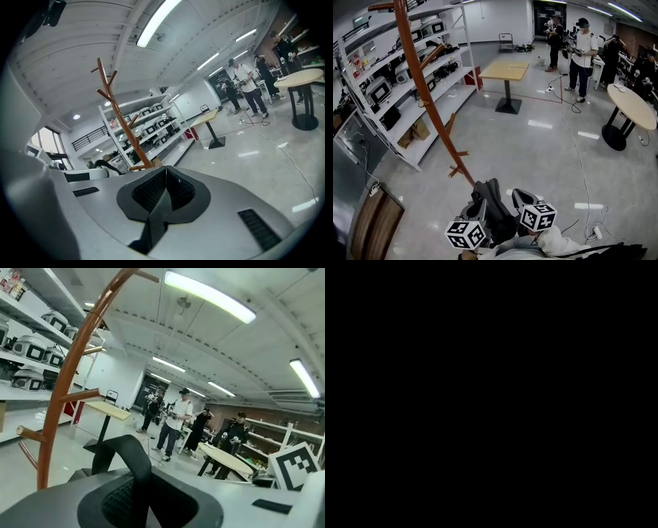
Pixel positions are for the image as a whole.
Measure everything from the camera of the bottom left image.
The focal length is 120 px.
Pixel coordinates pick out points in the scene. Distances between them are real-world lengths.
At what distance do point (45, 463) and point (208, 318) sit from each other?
2724 millimetres

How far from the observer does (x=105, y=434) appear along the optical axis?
2.325 meters

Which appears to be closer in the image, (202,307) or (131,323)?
(202,307)

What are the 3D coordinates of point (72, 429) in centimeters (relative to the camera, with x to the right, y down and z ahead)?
(-167.0, 57.2, 180.6)

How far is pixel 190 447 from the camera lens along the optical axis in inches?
146.99

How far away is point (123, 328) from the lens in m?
3.429

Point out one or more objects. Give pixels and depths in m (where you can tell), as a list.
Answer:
- black backpack strap (129, 453)
- coat rack (63, 392): 0.197 m

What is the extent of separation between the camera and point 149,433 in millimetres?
3736

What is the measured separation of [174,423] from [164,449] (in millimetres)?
966

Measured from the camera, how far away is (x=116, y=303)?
7.641ft

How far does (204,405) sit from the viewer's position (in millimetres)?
5483

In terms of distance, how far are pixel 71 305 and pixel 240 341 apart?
2936mm

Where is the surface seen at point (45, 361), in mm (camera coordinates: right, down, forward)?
(-1501, -530, 1109)

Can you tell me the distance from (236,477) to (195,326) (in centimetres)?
402.1

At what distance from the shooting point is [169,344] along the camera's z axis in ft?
11.846

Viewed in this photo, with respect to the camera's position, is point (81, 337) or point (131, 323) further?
point (131, 323)

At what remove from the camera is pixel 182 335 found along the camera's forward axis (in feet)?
9.245

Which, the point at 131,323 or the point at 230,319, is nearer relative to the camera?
the point at 230,319
